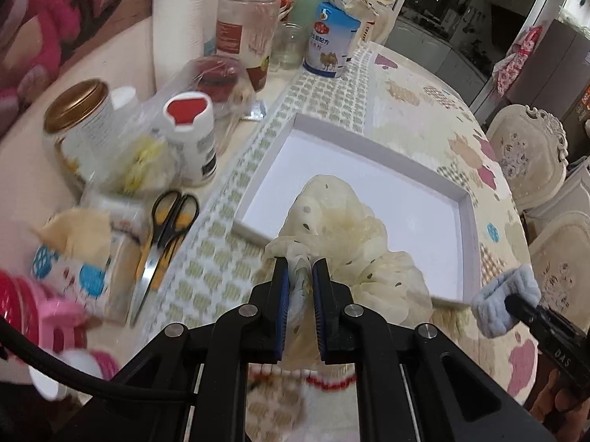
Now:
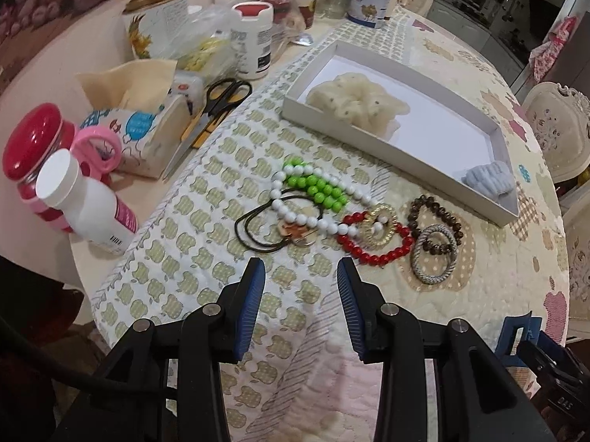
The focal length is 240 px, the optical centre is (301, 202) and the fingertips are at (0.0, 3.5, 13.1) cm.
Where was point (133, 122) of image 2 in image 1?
[85, 275]
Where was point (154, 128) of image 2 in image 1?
[107, 286]
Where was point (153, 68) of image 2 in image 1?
[87, 220]
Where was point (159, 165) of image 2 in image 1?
[122, 315]
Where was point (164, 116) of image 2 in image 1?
[114, 269]
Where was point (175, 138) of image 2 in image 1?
[129, 279]
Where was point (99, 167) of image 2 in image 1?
[69, 324]
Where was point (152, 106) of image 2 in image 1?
[99, 261]
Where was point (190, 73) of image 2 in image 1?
[129, 201]
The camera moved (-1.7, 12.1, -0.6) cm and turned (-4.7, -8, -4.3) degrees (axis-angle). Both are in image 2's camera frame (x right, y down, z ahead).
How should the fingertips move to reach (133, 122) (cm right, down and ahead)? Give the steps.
In image 1: (85, 275)
Lens distortion: too large to triangulate
Depth by eye ≈ 18.6 cm
Right of the camera ≈ -16.7 cm
Down from the camera ≈ -8.0 cm
Offset = (right, down, depth) - fingertips = (-16.7, -8.0, 18.6) - (0.0, 3.5, 13.1) = (-16.7, -11.5, 5.5) cm
Is that point where the fingertips would close? no
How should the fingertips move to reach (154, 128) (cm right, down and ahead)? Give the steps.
In image 1: (107, 286)
Lens distortion: too large to triangulate
Depth by eye ≈ 18.9 cm
Right of the camera ≈ -14.0 cm
Down from the camera ≈ -7.1 cm
Offset = (right, down, depth) - fingertips = (-14.0, -7.1, 18.9) - (0.0, 3.5, 13.1) = (-14.0, -10.6, 5.8) cm
Is that point where the fingertips would close? no
